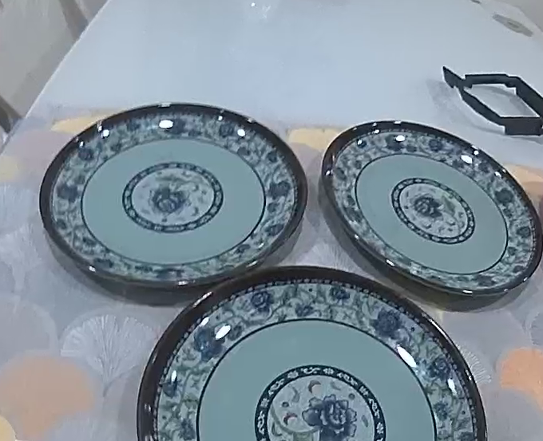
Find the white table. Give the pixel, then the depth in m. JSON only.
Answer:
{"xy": [295, 31], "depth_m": 0.581}

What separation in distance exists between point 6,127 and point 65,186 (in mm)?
276

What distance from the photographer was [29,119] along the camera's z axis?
376 mm

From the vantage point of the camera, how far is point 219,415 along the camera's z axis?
221mm

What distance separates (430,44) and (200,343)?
1.840 ft

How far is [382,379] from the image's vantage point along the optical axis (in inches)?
9.74

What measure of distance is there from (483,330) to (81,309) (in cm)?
24.2

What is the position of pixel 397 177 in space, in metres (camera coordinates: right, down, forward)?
(0.096, -0.035, 0.368)

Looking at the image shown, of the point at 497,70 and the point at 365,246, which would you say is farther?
the point at 497,70

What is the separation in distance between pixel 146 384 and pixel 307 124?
0.274 meters

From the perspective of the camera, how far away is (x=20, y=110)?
1.743ft

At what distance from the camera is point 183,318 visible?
23.8 cm

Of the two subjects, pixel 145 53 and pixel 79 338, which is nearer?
pixel 79 338

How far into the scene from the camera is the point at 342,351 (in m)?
0.257

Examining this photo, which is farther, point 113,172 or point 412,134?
point 412,134

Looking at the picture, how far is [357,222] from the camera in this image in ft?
1.058

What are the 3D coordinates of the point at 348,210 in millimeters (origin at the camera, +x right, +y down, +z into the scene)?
(52, -8, 328)

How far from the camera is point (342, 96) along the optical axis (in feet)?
1.554
